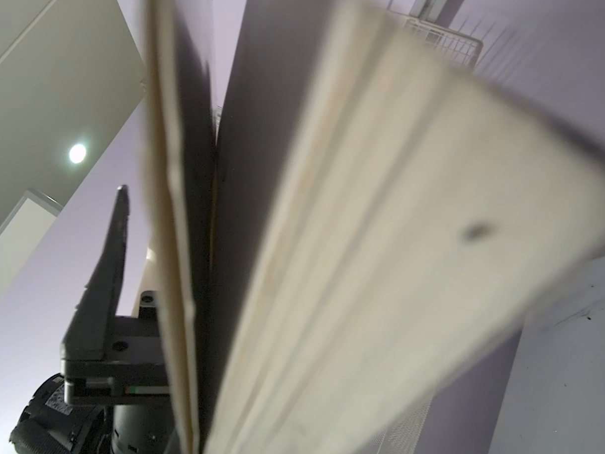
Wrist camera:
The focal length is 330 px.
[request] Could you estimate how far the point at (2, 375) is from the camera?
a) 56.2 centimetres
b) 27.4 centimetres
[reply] a) 56.2 centimetres
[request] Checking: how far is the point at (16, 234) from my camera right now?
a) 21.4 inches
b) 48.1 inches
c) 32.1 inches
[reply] c) 32.1 inches
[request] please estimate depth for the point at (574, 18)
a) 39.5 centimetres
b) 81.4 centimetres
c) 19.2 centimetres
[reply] a) 39.5 centimetres
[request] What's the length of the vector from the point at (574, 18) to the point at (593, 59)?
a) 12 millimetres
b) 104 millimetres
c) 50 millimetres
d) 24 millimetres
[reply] c) 50 millimetres
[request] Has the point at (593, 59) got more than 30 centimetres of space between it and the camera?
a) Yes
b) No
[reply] a) Yes
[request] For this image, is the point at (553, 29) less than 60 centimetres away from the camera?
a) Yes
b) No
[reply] a) Yes
